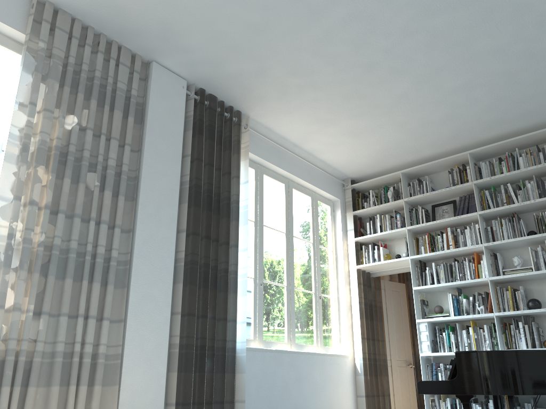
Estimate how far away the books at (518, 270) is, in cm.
499.4
